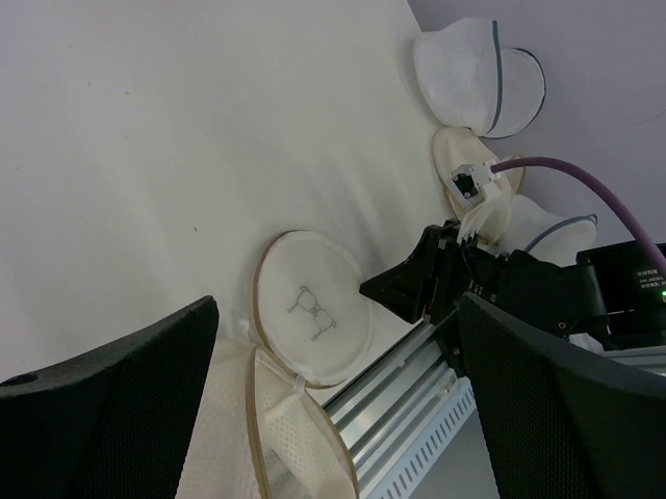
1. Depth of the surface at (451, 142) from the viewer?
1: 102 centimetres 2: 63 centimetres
2
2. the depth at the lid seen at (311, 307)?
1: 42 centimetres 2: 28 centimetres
1
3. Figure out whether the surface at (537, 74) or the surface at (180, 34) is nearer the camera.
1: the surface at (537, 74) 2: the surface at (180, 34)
2
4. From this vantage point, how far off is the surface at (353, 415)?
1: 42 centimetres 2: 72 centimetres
1
